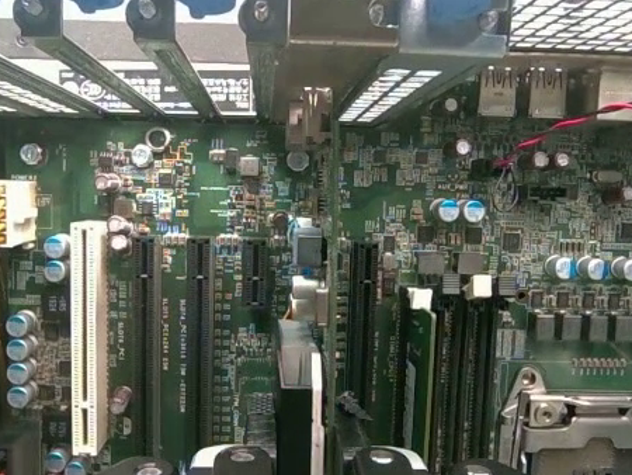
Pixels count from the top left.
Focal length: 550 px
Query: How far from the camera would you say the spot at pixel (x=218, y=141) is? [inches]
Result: Close to 8.1 in.
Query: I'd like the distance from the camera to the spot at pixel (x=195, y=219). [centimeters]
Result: The camera is 20.7 cm from the spot at pixel (x=195, y=219).
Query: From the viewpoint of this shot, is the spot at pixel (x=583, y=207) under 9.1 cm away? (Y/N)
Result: N.
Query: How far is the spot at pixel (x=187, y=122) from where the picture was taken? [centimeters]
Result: Roughly 20.4 cm from the viewpoint.
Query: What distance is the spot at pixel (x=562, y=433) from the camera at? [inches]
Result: Close to 8.7 in.
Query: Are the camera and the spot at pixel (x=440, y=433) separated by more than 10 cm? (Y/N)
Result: Y.
